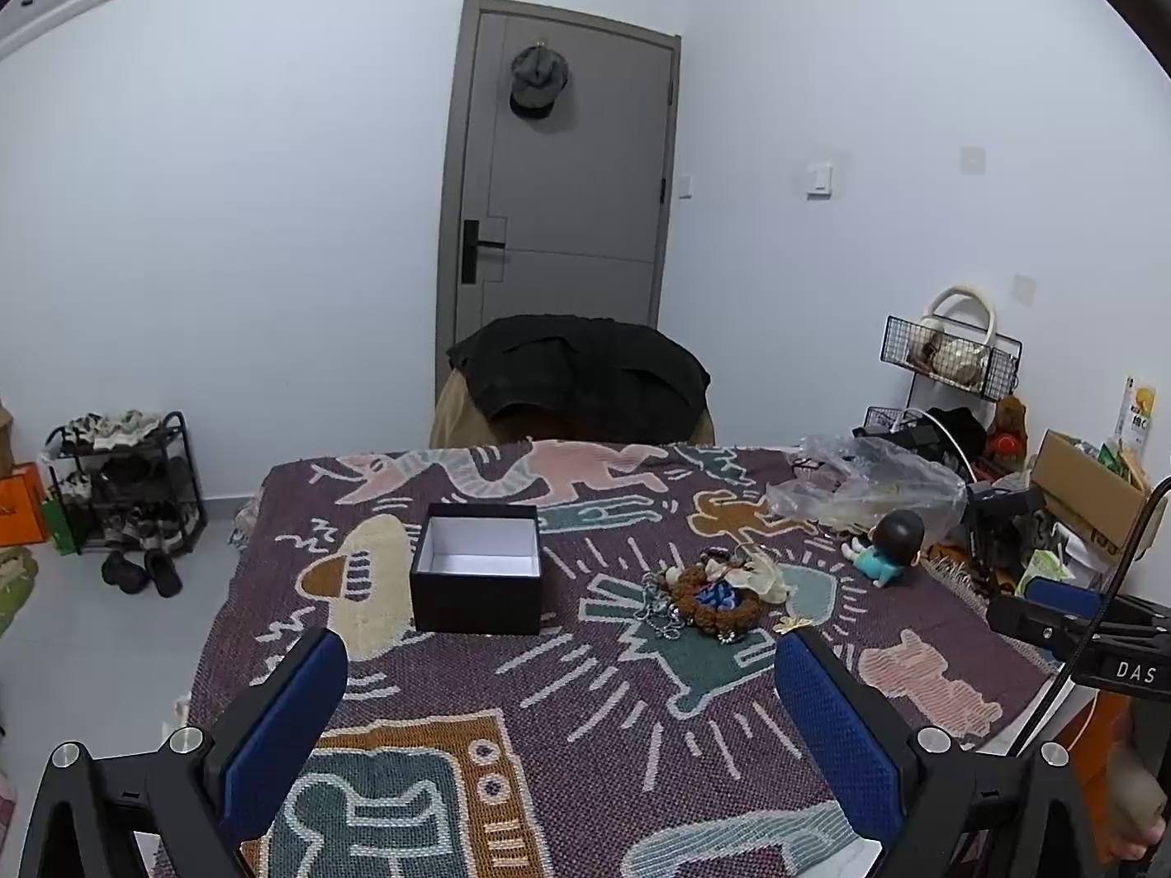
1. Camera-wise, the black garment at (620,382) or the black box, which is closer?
black box
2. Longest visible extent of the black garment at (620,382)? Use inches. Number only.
19.2
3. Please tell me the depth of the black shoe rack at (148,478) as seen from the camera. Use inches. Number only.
55.5
